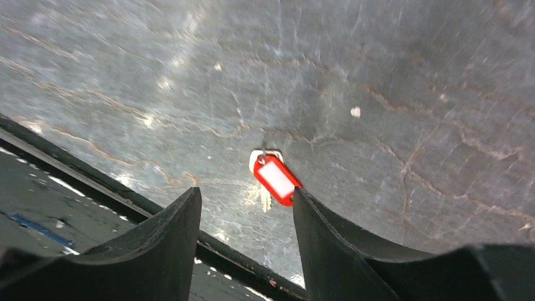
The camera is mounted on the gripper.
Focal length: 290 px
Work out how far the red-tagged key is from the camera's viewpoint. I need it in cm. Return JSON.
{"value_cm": 21.5}
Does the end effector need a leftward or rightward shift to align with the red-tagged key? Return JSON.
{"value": "right"}
